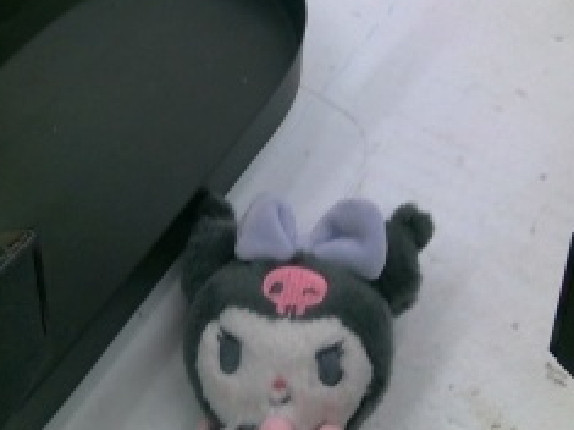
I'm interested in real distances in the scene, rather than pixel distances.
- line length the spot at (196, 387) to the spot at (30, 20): 204 mm
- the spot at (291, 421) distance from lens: 144 mm
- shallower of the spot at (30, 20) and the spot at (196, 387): the spot at (196, 387)
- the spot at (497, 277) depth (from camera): 215 mm
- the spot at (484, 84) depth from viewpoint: 257 mm
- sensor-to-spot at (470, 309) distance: 208 mm
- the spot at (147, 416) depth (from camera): 184 mm
